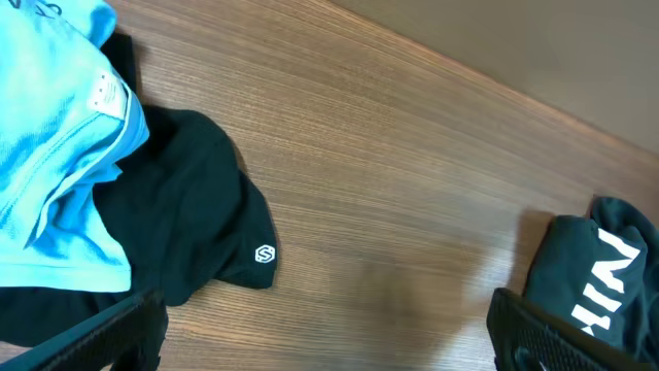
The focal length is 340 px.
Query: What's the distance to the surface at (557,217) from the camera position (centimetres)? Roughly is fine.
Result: It's about 45 centimetres away.
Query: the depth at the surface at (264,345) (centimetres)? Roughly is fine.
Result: Roughly 32 centimetres from the viewpoint.
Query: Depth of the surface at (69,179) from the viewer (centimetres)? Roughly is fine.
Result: It's 22 centimetres away.
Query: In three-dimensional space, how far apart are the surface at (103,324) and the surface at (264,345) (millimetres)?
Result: Around 278 millimetres, point to point.
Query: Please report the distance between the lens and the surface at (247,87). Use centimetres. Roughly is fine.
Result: The camera is 35 centimetres from the surface at (247,87).
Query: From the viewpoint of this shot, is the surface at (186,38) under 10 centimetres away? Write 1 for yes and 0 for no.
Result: 0
